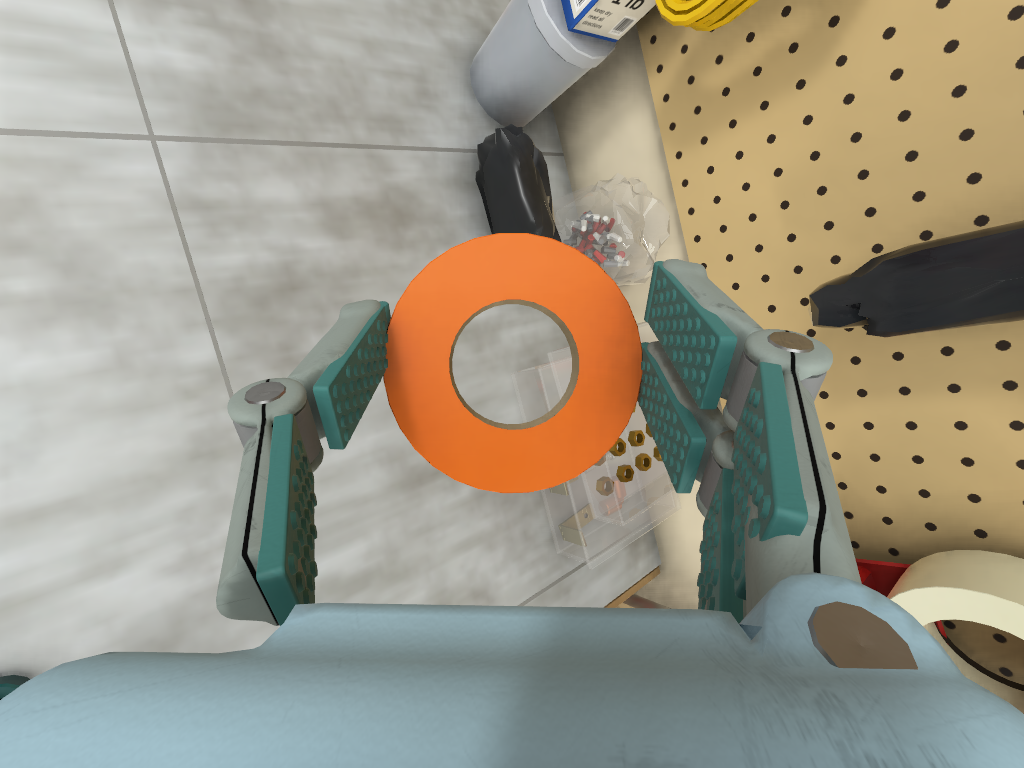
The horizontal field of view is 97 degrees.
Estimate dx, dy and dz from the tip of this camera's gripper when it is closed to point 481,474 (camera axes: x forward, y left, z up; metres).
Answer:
(0.010, 0.011, -0.037)

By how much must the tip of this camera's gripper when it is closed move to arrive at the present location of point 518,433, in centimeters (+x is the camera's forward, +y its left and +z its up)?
(1.0, -0.1, -2.5)

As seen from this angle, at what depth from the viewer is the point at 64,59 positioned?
299 millimetres

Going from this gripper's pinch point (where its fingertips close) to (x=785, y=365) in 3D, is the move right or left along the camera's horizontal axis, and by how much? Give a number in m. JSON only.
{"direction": "right", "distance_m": 0.047}

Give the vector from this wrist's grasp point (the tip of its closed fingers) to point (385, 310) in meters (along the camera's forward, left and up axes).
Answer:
(0.005, 0.039, 0.012)

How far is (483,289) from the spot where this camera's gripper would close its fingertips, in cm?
2.3

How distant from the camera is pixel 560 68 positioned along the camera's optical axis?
40.9cm

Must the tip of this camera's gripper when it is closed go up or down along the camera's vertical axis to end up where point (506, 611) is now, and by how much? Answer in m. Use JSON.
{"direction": "down", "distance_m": 0.032}

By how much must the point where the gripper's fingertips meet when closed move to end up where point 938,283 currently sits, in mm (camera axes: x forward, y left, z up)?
(102, -217, 42)

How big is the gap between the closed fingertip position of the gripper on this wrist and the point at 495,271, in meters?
0.026

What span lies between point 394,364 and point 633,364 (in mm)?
73

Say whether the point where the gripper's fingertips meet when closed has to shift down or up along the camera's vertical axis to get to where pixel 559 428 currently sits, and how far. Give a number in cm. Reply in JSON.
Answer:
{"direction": "down", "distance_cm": 2.3}

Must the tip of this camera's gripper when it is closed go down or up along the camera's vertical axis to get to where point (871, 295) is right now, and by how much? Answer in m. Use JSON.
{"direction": "up", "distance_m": 0.041}

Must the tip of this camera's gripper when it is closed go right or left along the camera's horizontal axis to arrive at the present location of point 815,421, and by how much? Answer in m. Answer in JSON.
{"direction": "right", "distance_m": 0.048}

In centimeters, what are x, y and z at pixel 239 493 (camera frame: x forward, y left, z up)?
(7.8, 4.7, -1.9)

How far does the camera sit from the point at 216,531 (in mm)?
324

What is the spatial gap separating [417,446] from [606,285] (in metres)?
0.076

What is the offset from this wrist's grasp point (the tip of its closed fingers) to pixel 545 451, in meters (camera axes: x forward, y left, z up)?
(0.011, -0.009, -0.030)

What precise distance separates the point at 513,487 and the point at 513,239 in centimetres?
7.6

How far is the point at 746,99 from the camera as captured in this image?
1.161ft
